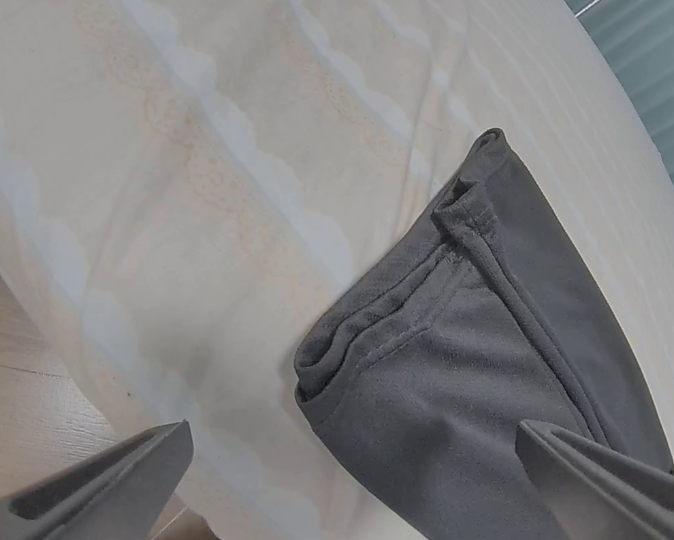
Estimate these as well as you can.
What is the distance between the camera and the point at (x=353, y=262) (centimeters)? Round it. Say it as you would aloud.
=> fourteen centimetres
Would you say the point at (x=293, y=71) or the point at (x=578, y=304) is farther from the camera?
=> the point at (x=578, y=304)
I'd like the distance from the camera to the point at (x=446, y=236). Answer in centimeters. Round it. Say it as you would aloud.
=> fifteen centimetres
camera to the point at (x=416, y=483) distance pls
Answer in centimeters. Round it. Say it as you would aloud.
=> twelve centimetres
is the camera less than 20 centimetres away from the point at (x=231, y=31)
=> yes
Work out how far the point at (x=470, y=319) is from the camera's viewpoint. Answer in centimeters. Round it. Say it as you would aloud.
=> fifteen centimetres
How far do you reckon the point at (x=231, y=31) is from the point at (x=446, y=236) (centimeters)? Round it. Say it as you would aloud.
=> thirteen centimetres
